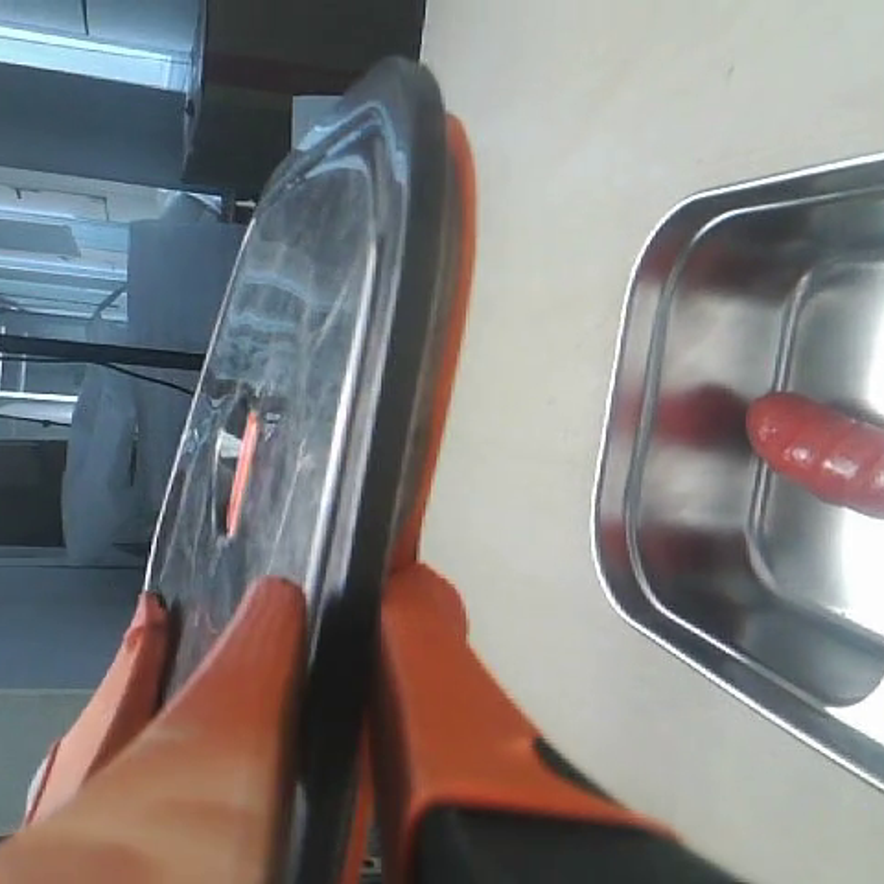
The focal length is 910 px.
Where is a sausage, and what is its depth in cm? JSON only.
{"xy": [857, 465], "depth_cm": 27.4}
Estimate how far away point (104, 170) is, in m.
2.967
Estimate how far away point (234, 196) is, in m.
2.172
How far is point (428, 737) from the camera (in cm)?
8.0
